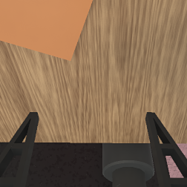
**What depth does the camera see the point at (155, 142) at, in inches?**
5 inches

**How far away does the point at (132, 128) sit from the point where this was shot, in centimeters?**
34 centimeters

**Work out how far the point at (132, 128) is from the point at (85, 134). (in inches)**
3 inches

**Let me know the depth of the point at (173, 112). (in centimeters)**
31 centimeters

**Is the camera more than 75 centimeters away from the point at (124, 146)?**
No

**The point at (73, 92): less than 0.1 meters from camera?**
No

